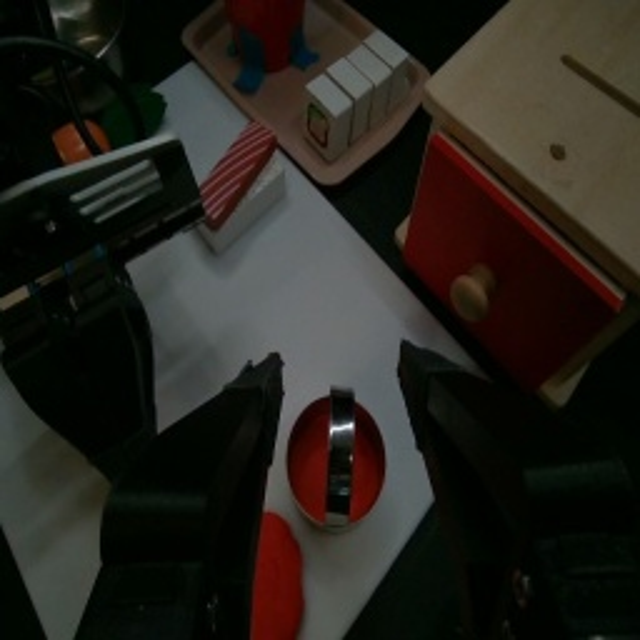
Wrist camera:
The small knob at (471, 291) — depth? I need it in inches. ~8.8 in
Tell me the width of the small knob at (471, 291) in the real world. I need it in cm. ~2.2 cm
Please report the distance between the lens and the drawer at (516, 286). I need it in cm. ~21.9 cm
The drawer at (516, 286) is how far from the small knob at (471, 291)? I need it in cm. ~2.4 cm
